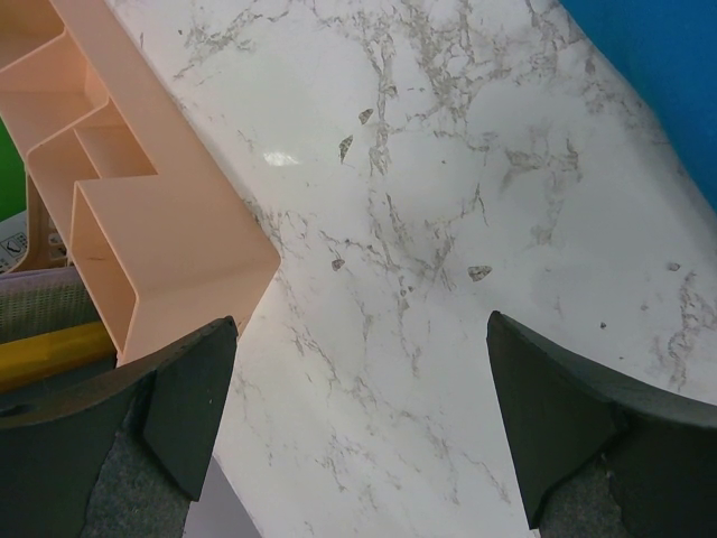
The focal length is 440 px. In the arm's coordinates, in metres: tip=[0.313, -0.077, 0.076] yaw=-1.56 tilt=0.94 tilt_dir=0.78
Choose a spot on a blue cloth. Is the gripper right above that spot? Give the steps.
Blue cloth: at (661, 42)
Spot straight below the gripper: (460, 285)
Offset right in the picture ≈ 0.064 m
Offset up in the picture ≈ 0.087 m
Picture right, in the arm's axes = (cos(yaw), sin(yaw)) = (cos(-1.56), sin(-1.56)) = (0.011, -1.000)
Picture up, in the arm's axes = (-sin(yaw), cos(yaw)) = (1.000, 0.011)
Move = offset right × picture right + offset up × picture up = 0.064 × (0.011, -1.000) + 0.087 × (1.000, 0.011) = (0.088, -0.063) m
New position = tip + move = (0.313, -0.077) + (0.088, -0.063) = (0.401, -0.140) m
Length of the move = √(0.088² + (-0.063)²) = 0.108 m
Lined up (within 0.02 m)? 0.108 ≥ 0.02, so no
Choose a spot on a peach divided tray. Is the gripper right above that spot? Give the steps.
Peach divided tray: at (136, 195)
Spot straight below the gripper: (460, 285)
Offset right in the picture ≈ -0.172 m
Offset up in the picture ≈ 0.034 m
Picture right, in the arm's axes = (cos(yaw), sin(yaw)) = (cos(-1.56), sin(-1.56)) = (0.011, -1.000)
Picture up, in the arm's axes = (-sin(yaw), cos(yaw)) = (1.000, 0.011)
Move = offset right × picture right + offset up × picture up = -0.172 × (0.011, -1.000) + 0.034 × (1.000, 0.011) = (0.032, 0.172) m
New position = tip + move = (0.313, -0.077) + (0.032, 0.172) = (0.345, 0.095) m
Length of the move = √(0.032² + 0.172²) = 0.175 m
Lined up (within 0.02 m)? 0.175 ≥ 0.02, so no
